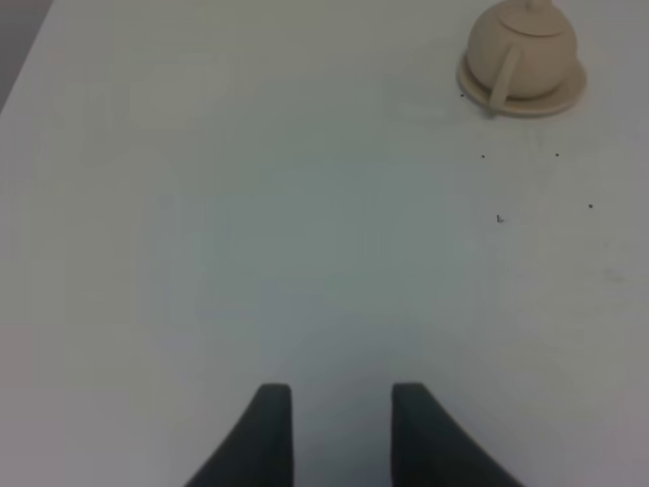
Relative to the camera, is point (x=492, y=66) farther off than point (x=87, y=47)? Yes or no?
no
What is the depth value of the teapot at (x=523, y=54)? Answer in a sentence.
The teapot at (x=523, y=54) appears at a camera distance of 0.484 meters.
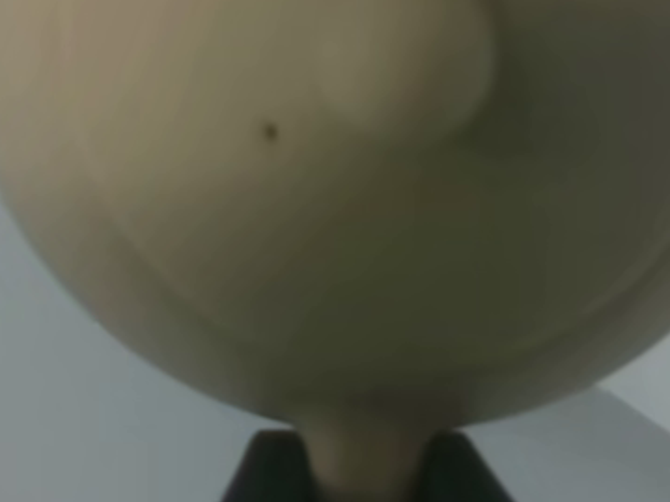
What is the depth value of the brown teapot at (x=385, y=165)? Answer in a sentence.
The brown teapot at (x=385, y=165) appears at a camera distance of 0.092 meters.
